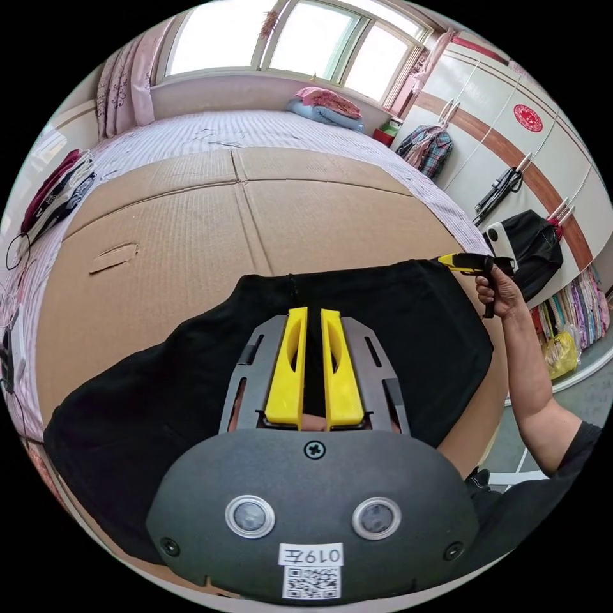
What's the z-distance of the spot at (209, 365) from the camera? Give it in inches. roughly 7.4 inches
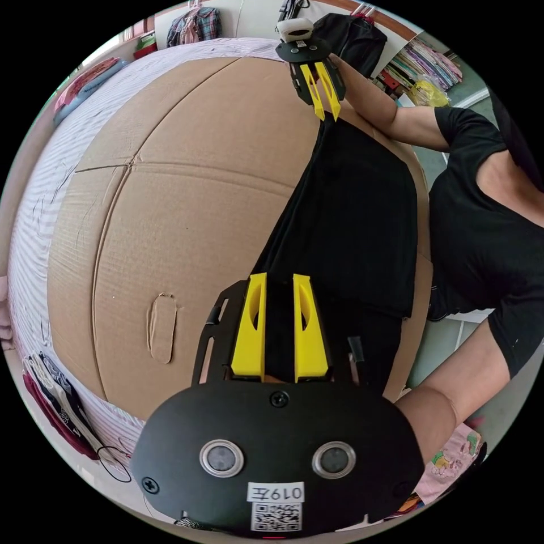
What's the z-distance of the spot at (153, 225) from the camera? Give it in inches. roughly 9.3 inches
